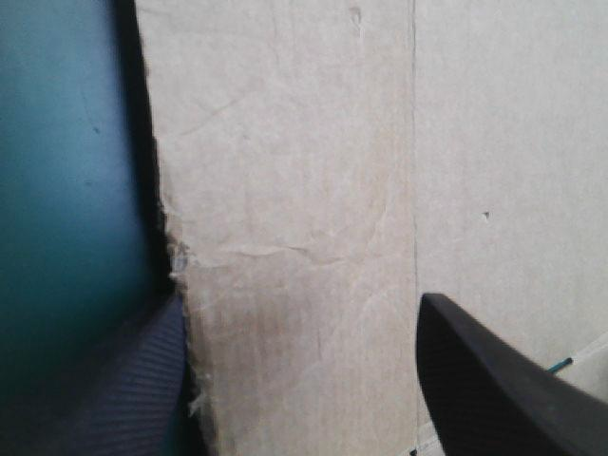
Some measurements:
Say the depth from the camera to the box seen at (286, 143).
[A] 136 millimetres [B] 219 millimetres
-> [A] 136 millimetres
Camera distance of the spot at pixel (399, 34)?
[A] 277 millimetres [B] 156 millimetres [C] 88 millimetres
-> [B] 156 millimetres
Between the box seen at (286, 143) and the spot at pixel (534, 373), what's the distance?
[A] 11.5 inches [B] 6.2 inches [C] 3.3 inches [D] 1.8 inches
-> [C] 3.3 inches
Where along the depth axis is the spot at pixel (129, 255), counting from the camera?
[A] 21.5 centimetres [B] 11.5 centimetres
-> [B] 11.5 centimetres
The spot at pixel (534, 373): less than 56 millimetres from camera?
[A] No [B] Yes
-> [A] No
